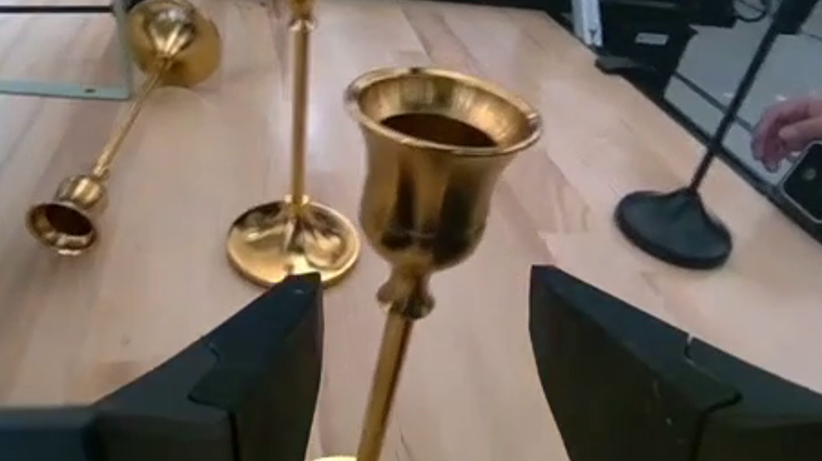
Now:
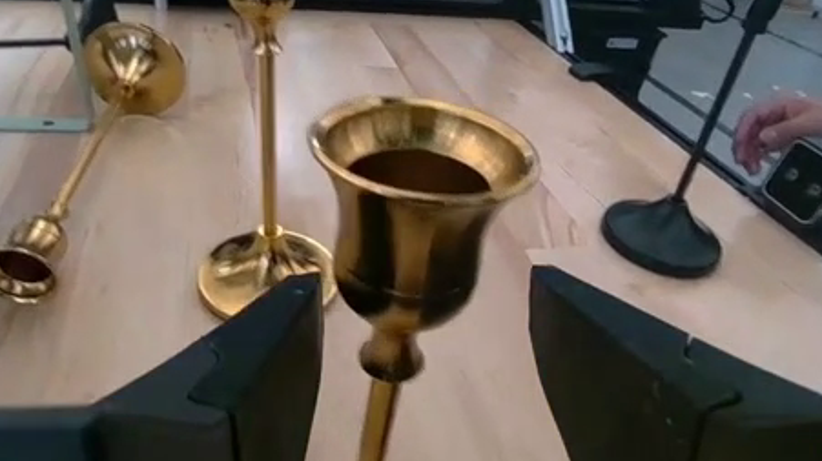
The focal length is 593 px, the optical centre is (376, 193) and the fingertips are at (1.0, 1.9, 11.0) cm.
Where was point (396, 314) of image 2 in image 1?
[413, 253]
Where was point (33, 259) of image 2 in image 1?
[77, 214]
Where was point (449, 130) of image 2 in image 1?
[465, 99]
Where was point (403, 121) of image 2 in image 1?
[427, 89]
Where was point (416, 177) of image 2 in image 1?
[435, 133]
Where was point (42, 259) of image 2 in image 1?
[86, 214]
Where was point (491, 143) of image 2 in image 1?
[501, 110]
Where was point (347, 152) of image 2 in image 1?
[377, 111]
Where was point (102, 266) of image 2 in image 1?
[139, 226]
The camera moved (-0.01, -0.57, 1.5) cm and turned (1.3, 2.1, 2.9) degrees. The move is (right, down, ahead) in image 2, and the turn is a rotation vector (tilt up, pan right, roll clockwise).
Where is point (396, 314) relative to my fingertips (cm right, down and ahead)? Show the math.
In image 1: (413, 253)
Lens distortion: small
Corrected for the turn = (413, 253) rotated by (-1.3, -2.1, -2.9) degrees = (395, 265)
Disparity in y = 265 - 314 = -49 px
Pixels from centre = 265 - 193 = 72 px
Depth = (focal length * move down - pixels from centre * move ahead) / disparity = (593 * (-0.57) - 72 * 1.5) / (-49) = (-338.01 - 108) / (-49) = -446.01 / (-49) = 9.1 cm
Right of the camera = (x - centre x) * depth / focal length = (396 - 376) * 9.1 / 593 = 0.3 cm
Down from the camera = (y - centre y) * depth / focal length = (314 - 193) * 9.1 / 593 = 1.9 cm
From the fingertips = (right, down, depth) - fingertips = (0.3, 1.9, 9.1) - (1.0, 1.9, 11.0) = (-0.7, 0.0, -1.9) cm
Between the fingers? yes
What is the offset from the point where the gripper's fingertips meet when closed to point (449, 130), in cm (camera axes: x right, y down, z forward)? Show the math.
In image 1: (465, 99)
Lens distortion: small
Corrected for the turn = (465, 99) rotated by (-1.3, -2.1, -2.9) degrees = (438, 109)
Disparity in y = 109 - 130 = -21 px
Pixels from centre = 109 - 193 = -84 px
Depth = (focal length * move down - pixels from centre * move ahead) / disparity = (593 * (-0.57) - (-84) * 1.5) / (-21) = (-338.01 - (-126)) / (-21) = -212.01 / (-21) = 10.1 cm
Right of the camera = (x - centre x) * depth / focal length = (449 - 376) * 10.1 / 593 = 1.2 cm
Down from the camera = (y - centre y) * depth / focal length = (130 - 193) * 10.1 / 593 = -1.1 cm
From the fingertips = (right, down, depth) - fingertips = (1.2, -1.1, 10.1) - (1.0, 1.9, 11.0) = (0.2, -3.0, -0.9) cm
Between the fingers? no
